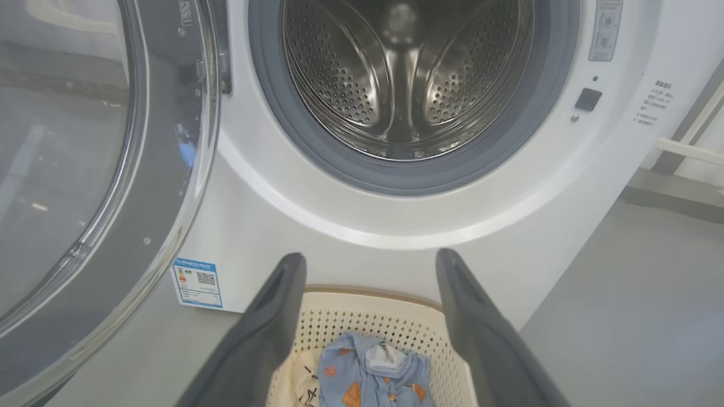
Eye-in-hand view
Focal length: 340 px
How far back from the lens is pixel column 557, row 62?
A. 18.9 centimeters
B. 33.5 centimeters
B

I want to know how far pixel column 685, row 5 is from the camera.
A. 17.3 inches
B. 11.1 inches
B

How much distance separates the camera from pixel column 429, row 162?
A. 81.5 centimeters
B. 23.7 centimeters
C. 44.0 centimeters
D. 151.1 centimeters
C

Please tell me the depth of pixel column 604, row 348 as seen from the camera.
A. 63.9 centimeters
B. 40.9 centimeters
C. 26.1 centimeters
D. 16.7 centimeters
A

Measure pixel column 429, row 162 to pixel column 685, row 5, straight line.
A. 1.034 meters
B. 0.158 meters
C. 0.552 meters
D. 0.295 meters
D

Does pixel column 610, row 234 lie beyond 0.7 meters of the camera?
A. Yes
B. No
A

